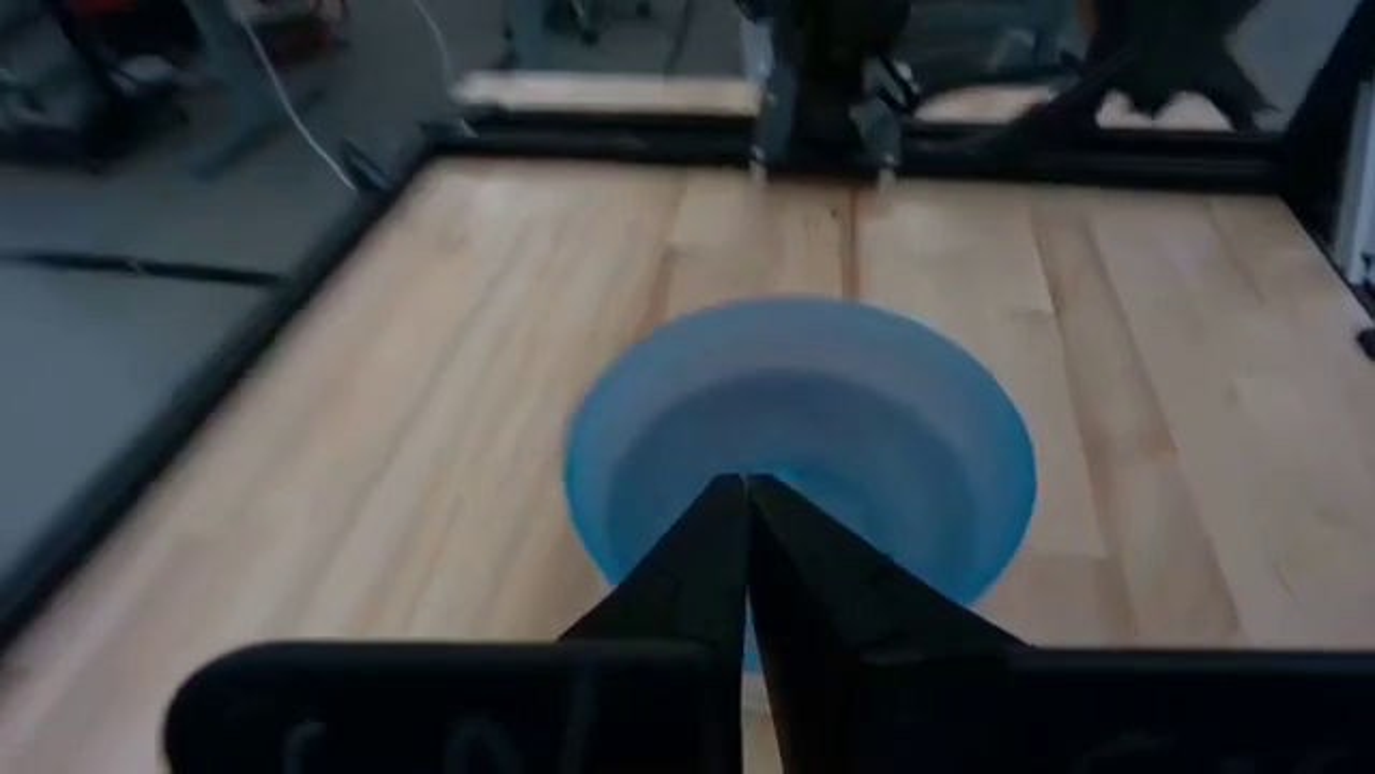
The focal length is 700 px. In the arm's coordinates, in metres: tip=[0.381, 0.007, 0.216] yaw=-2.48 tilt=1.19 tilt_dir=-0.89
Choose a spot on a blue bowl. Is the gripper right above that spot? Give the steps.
Blue bowl: pixel (800, 452)
Spot straight below the gripper: below the image
Offset right in the image ≈ 0.033 m
Offset up in the image ≈ 0.162 m
Image right, in the arm's axes = (cos(yaw), sin(yaw)) = (cos(-2.48), sin(-2.48)) = (-0.789, -0.614)
Image up, in the arm's axes = (-sin(yaw), cos(yaw)) = (0.614, -0.789)
Move = offset right · image right + offset up · image up = 0.033 · (-0.789, -0.614) + 0.162 · (0.614, -0.789) = (0.073, -0.148) m
Target = tip + move = (0.381, 0.007) + (0.073, -0.148) = (0.454, -0.141) m
Length of the move = √(0.073² + (-0.148)²) = 0.165 m
Lined up (within 0.02 m)? 0.165 ≥ 0.02, so no
